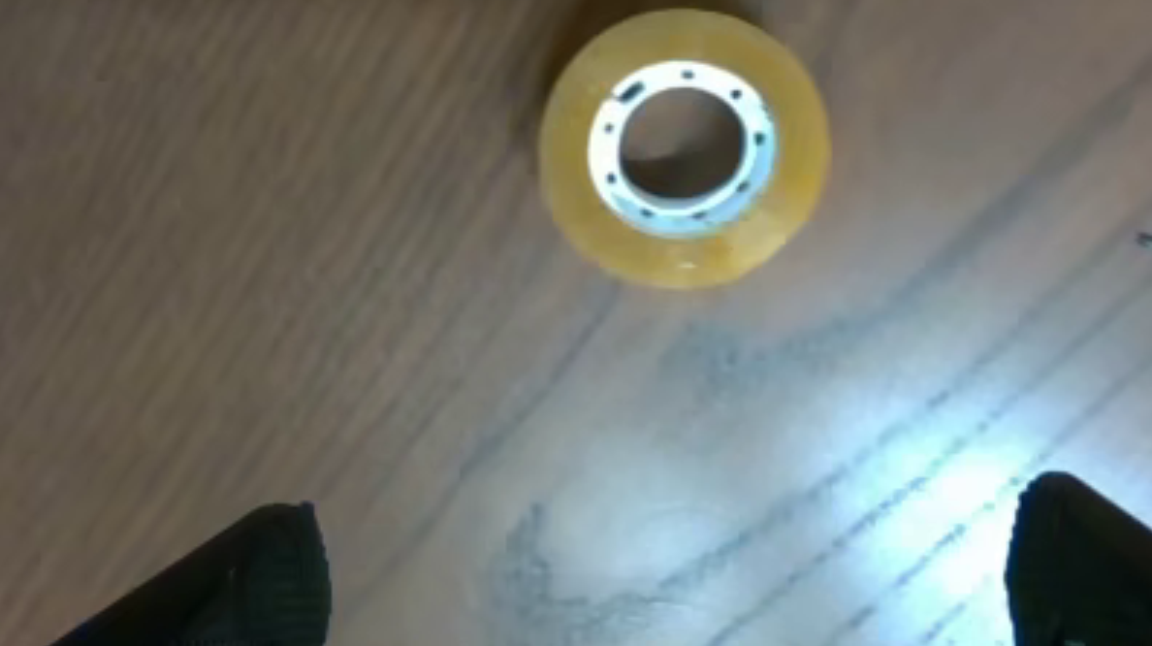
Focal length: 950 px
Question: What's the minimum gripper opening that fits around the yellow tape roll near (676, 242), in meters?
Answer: 0.055 meters

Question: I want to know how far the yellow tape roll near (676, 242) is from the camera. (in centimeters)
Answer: 18.5 centimeters

